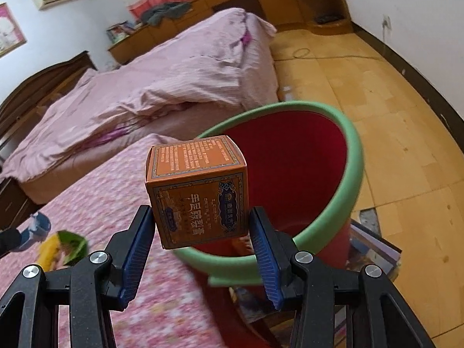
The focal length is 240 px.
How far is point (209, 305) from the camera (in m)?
0.195
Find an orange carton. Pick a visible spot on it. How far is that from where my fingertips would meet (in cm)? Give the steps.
Where the fingertips would meet: pixel (205, 215), depth ≈ 12.9 cm
Orange carton: pixel (197, 182), depth ≈ 10.2 cm
Forward = object depth - fingertip depth = 10.2 - 12.9 = -2.7 cm
Right of the fingertips ≈ -0.4 cm
Down from the fingertips ≈ -2.2 cm
Total distance = √(forward² + right² + down²) = √((-2.7)² + (-0.4)² + (-2.2)²) = 3.5 cm
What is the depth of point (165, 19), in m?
2.856
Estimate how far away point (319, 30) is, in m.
2.007
